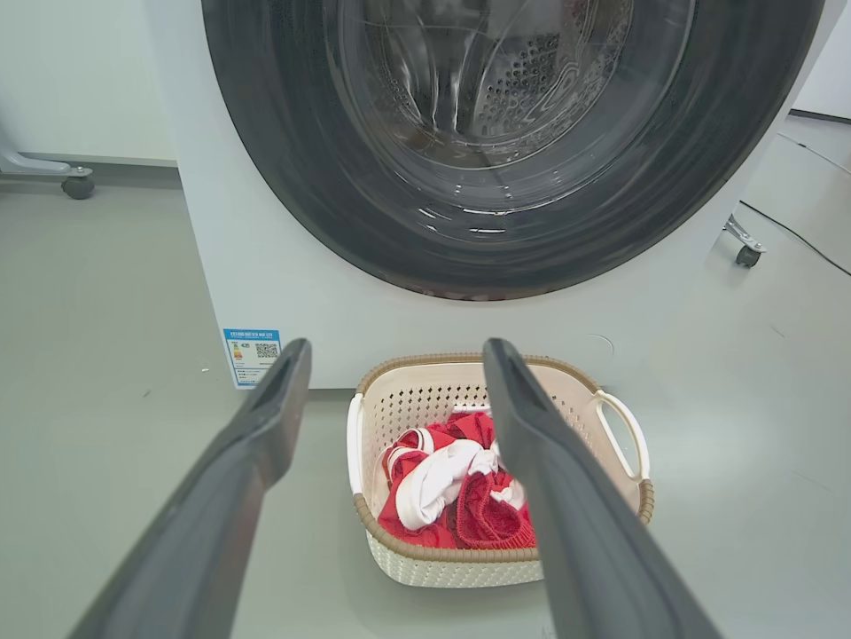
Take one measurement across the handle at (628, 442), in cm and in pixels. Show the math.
Actual size ~ 10.6 cm
Opposite edges: (601, 390), (647, 477)
Size in pixels = sqrt((647 - 601)**2 + (477 - 390)**2) = 98 px
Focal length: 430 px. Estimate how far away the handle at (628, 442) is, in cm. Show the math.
Depth = focal length * actual size / size in pixels = 430 * 10.6 / 98 = 46.5 cm
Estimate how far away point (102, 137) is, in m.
1.06
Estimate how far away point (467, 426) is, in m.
0.56
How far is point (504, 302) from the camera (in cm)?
53.7
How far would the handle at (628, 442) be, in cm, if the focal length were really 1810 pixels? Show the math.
Depth = focal length * actual size / size in pixels = 1810 * 10.6 / 98 = 195.8 cm
